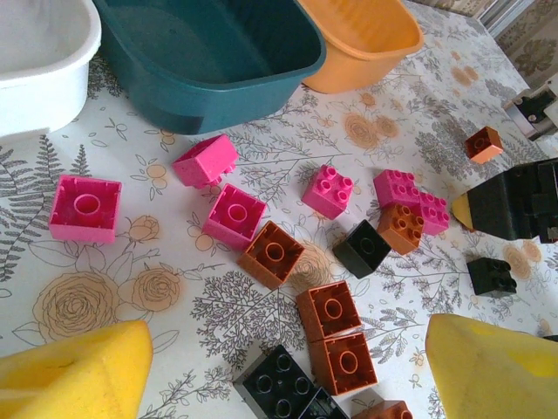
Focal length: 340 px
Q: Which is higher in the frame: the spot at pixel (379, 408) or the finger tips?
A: The finger tips.
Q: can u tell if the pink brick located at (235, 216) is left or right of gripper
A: Left.
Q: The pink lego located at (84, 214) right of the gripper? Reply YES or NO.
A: NO.
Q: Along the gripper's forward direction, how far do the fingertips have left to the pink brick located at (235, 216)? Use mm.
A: 135 mm.
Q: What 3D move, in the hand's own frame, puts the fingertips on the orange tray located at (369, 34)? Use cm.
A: Right by 10.4 cm, up by 8.5 cm and forward by 39.9 cm.
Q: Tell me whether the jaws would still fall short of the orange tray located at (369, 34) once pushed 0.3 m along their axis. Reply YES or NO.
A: YES.
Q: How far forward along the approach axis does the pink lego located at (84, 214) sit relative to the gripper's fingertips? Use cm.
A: 9.5 cm.
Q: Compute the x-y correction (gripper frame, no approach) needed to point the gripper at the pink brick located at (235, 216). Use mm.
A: Left by 33 mm and down by 32 mm.
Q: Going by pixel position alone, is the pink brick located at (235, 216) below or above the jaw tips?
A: Above.
